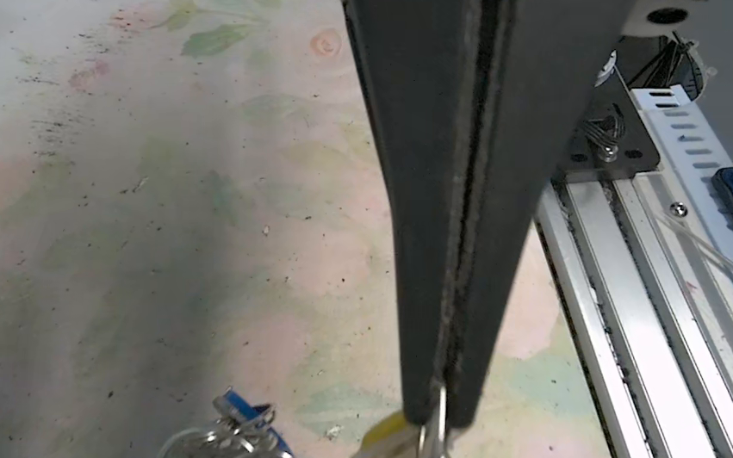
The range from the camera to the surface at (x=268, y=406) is 26.4cm.
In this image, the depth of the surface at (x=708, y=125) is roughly 36.8cm.
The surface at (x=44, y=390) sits 27.2cm from the camera.
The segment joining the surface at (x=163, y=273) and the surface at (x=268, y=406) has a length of 9.0cm.
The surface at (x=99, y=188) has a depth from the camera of 33.7cm.
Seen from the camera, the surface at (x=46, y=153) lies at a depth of 35.3cm.
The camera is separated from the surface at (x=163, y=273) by 30.6cm.
